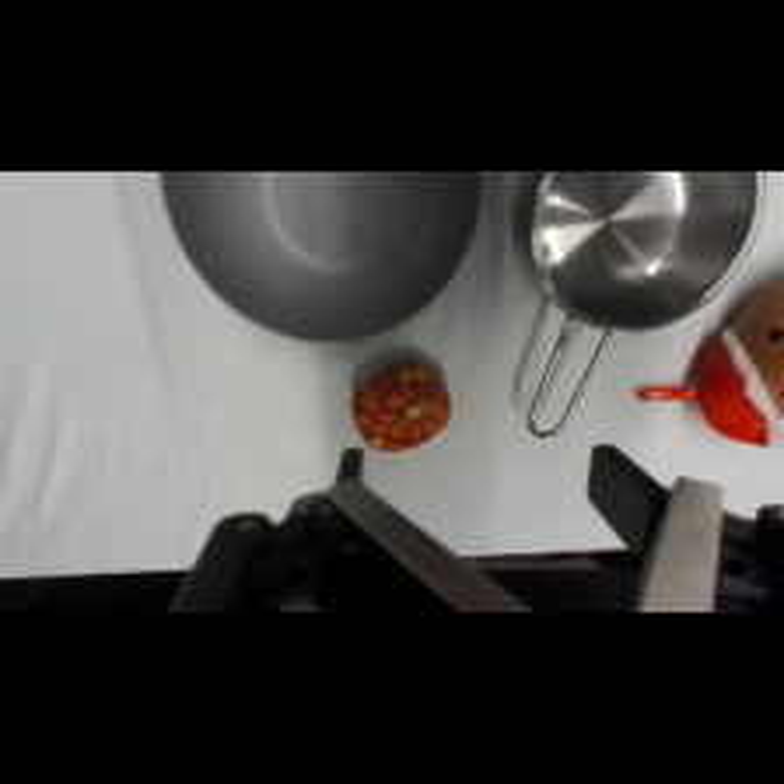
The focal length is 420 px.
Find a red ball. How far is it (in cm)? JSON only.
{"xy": [400, 404], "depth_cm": 29.2}
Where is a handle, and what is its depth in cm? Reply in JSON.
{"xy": [565, 372], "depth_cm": 33.3}
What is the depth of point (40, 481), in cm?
36.5
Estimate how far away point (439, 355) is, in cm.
32.7
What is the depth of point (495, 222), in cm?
29.3
